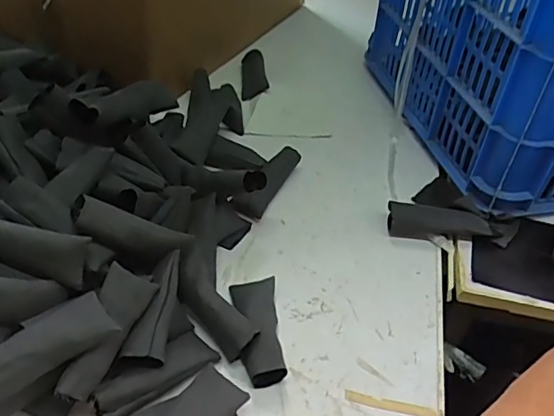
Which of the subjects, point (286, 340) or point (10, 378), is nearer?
point (10, 378)

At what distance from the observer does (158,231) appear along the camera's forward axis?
1.543 feet

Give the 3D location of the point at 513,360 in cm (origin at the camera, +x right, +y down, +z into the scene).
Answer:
(25.1, 16.1, 56.9)

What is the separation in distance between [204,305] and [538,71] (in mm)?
364

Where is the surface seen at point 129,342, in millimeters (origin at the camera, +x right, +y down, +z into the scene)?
(-117, 106, 419)

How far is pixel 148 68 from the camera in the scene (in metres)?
0.69

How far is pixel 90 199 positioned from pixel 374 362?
0.28 meters

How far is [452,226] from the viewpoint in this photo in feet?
1.87

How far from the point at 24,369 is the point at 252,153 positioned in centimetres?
35.6

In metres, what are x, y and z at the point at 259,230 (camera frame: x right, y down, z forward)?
(-0.019, 0.024, 0.574)

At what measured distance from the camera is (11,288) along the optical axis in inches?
15.71

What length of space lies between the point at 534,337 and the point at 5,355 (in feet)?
1.64

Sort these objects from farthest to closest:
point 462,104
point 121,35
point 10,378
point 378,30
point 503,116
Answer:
1. point 378,30
2. point 121,35
3. point 462,104
4. point 503,116
5. point 10,378

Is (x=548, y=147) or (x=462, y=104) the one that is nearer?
(x=548, y=147)

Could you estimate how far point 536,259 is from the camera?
0.56 m

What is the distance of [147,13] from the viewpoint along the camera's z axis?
640 millimetres

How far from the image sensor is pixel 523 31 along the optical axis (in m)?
0.48

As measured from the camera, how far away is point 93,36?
0.69 metres

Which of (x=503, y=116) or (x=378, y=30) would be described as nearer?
(x=503, y=116)

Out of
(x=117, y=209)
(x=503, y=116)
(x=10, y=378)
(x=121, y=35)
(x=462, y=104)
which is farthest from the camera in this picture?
(x=121, y=35)

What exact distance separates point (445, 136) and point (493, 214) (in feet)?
0.40

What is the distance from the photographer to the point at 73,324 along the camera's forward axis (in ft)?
1.28

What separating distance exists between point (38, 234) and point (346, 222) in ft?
1.05
